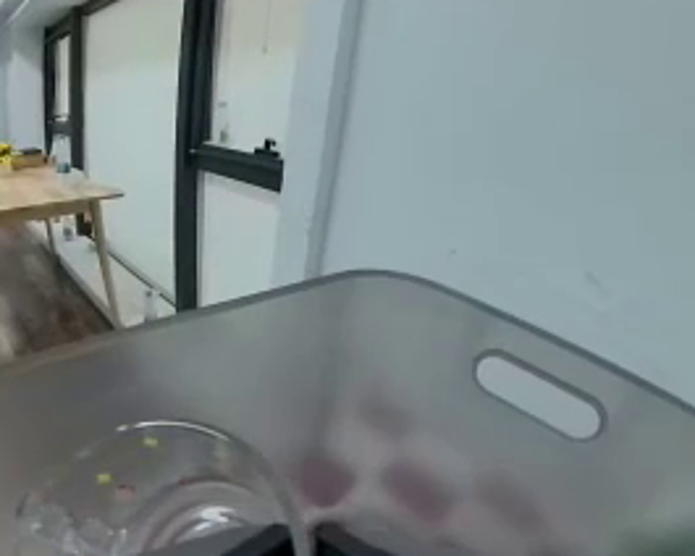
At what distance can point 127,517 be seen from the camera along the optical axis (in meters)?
0.11

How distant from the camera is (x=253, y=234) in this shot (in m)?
1.43

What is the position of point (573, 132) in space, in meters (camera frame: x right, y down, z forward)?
(0.328, -0.216, 0.533)

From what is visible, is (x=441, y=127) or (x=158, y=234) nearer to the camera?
(x=441, y=127)

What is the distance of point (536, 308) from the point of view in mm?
607

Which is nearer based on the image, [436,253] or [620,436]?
[620,436]

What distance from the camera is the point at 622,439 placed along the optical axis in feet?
0.64

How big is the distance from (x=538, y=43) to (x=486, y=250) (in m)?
0.33

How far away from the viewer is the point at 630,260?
0.51m

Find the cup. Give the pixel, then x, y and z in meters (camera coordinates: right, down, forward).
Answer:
[145, 486], at (-0.071, 0.073, 0.116)

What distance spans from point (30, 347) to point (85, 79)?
183.5cm

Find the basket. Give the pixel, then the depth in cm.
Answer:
(622, 452), 19.4 cm

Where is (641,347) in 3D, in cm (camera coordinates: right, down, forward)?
(43.4, 9.0, 50.9)

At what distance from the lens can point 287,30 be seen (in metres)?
1.13

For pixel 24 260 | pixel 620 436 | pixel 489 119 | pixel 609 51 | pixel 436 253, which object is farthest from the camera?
pixel 24 260

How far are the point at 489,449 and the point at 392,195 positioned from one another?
56.1cm

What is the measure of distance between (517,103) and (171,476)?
65.3 cm

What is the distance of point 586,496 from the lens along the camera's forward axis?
0.689 ft

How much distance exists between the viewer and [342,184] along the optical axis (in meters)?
0.81
